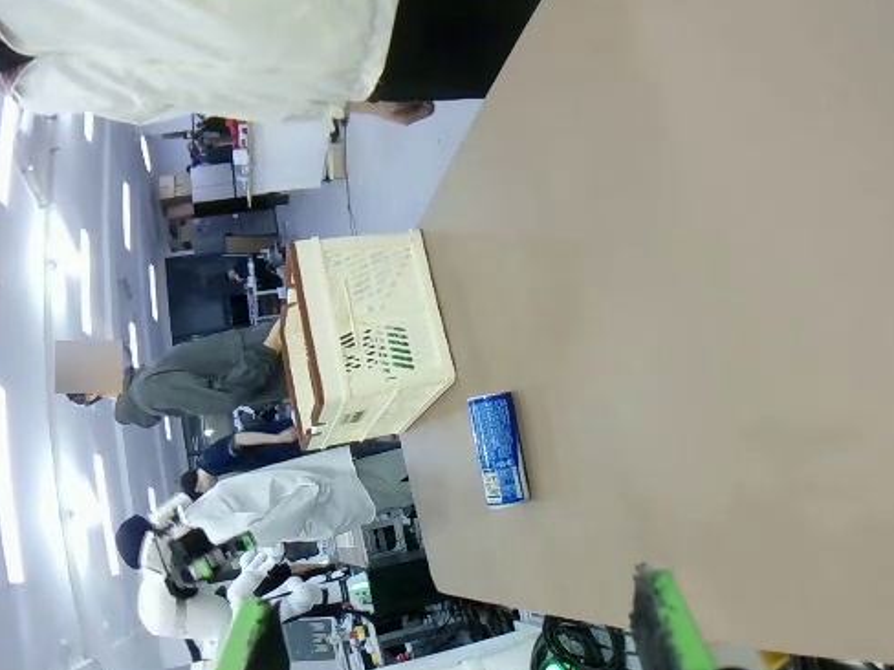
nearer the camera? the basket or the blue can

blue can

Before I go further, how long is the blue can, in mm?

130

